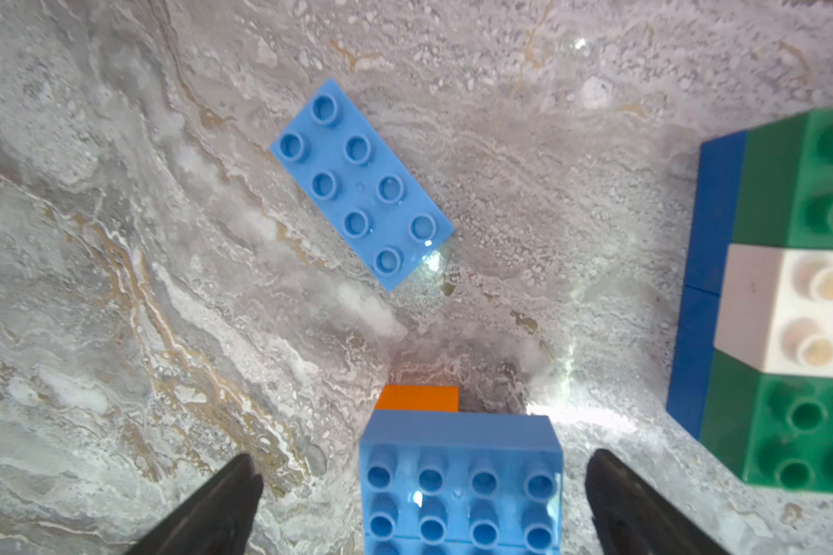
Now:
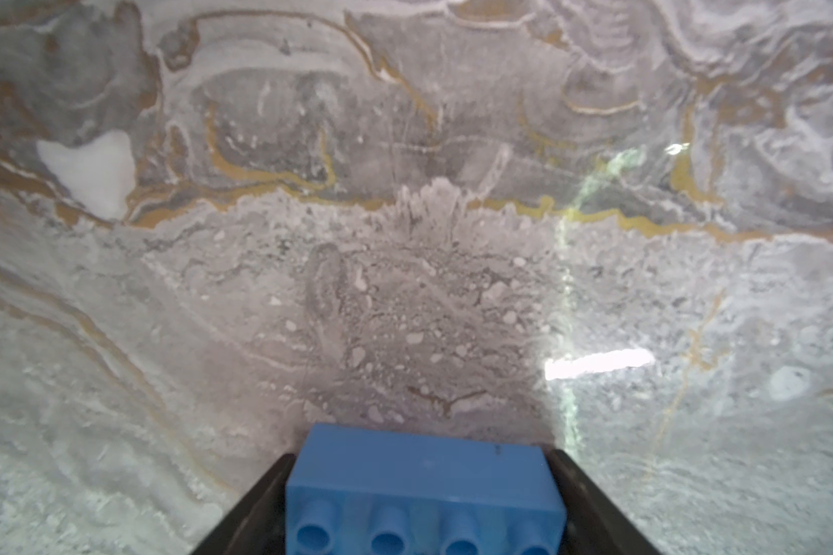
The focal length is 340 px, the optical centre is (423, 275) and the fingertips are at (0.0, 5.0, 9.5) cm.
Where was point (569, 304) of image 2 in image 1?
out of view
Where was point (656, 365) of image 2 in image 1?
[500, 56]
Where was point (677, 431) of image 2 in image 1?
[512, 120]
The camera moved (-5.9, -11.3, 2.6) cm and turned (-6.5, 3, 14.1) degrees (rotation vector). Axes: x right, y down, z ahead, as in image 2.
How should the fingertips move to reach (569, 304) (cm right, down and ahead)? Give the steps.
Same point in image 1: out of view, so can't triangulate
Depth: about 8.4 cm
Right of the camera = (x - centre x) * depth / focal length = (569 - 423) * 8.4 / 340 = 3.6 cm
Down from the camera = (y - centre y) * depth / focal length = (304 - 275) * 8.4 / 340 = 0.7 cm
From the fingertips = (right, down, depth) - fingertips = (3.6, 0.7, 8.4) - (0.0, 5.0, 9.5) = (3.6, -4.3, -1.1) cm
Between the fingers? no
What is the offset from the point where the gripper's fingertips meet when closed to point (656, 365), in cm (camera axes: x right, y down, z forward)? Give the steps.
Same point in image 1: (500, 56)
Lens distortion: small
With the camera's turn undone = (500, 56) rotated by (6.5, -3, -14.1) degrees = (423, -13)
Parallax in y = -13 - 365 = -378 px
Pixels from centre = -13 - 275 = -288 px
Depth = (focal length * move down - pixels from centre * move ahead) / parallax = (340 * (-11.3) - (-288) * 2.6) / (-378) = (-3842 - (-748.8)) / (-378) = -3093.2 / (-378) = 8.2 cm
Right of the camera: about 5.6 cm
Down from the camera: about 2.0 cm
From the fingertips = (right, down, depth) - fingertips = (5.6, 2.0, 8.2) - (0.0, 5.0, 9.5) = (5.6, -3.0, -1.3) cm
Between the fingers? no
